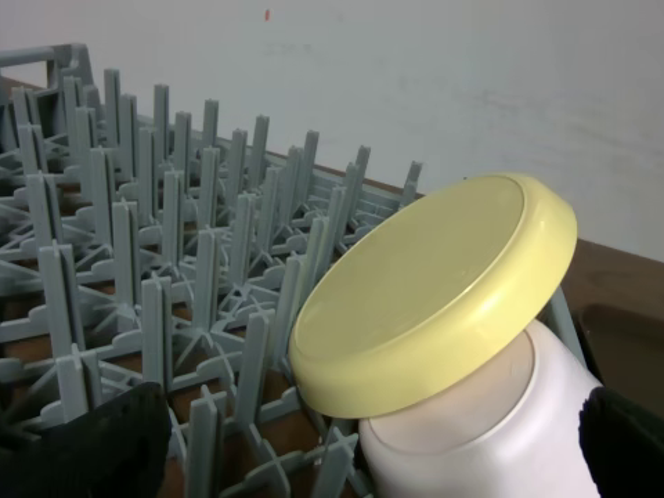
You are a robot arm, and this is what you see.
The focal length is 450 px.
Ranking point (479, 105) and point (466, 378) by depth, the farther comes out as point (479, 105).
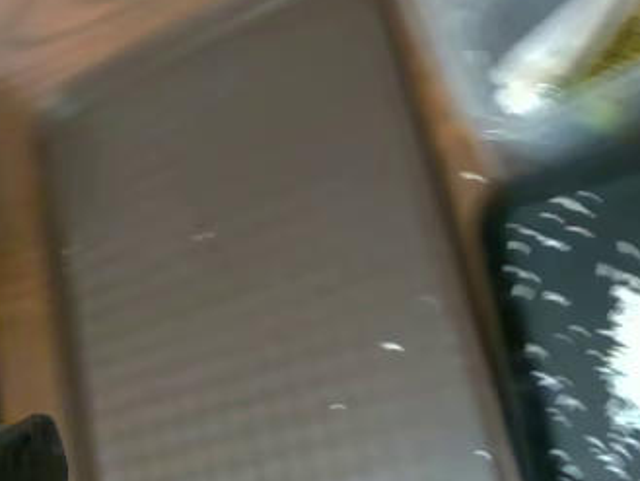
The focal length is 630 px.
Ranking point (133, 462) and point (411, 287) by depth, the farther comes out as point (133, 462).
